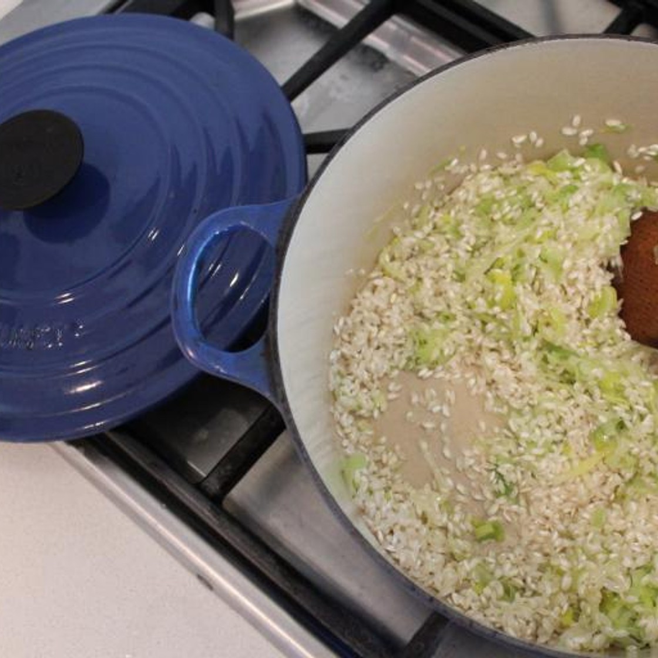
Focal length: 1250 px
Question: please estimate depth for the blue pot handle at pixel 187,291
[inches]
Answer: The blue pot handle at pixel 187,291 sits 21.0 inches from the camera.

